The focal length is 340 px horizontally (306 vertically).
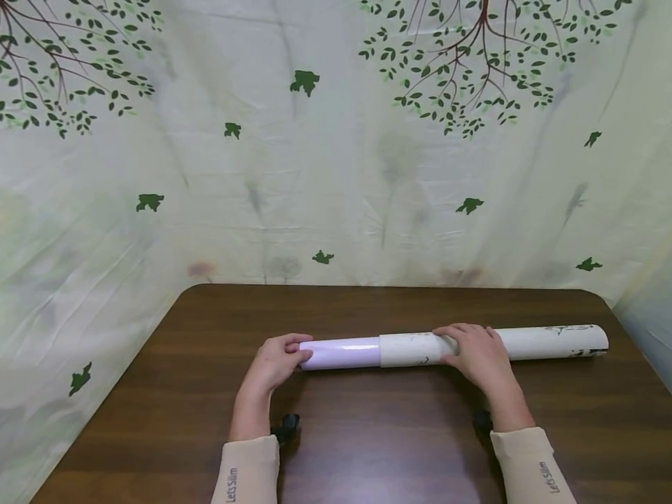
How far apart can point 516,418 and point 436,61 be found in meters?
0.555

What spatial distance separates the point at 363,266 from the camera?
78.0 centimetres

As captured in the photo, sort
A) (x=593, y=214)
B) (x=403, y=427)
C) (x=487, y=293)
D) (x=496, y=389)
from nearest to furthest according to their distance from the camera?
(x=496, y=389)
(x=403, y=427)
(x=593, y=214)
(x=487, y=293)

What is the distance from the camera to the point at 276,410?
0.587 metres

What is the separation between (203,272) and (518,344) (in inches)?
28.33

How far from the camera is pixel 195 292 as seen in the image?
883 mm

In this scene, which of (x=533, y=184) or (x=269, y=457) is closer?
(x=269, y=457)

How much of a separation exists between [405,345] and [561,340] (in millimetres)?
288

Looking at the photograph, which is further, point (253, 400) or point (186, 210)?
point (186, 210)

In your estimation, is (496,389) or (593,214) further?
(593,214)

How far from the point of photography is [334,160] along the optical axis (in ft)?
1.983

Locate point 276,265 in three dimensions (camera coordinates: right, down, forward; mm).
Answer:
(-135, 34, 807)

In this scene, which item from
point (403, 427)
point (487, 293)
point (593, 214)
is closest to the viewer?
point (403, 427)

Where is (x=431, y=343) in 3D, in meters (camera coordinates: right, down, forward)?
(0.174, 0.186, 0.594)

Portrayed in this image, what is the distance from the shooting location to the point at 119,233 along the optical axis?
66.4cm

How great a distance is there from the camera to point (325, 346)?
2.019ft

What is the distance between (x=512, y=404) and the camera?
431 millimetres

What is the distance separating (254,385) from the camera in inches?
19.59

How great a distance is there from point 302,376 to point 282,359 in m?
0.099

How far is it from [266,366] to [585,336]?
1.849 feet

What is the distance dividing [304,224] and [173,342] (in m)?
0.364

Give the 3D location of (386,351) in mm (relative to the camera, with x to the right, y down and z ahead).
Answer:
(91, 198, 595)

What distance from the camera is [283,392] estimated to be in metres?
0.606
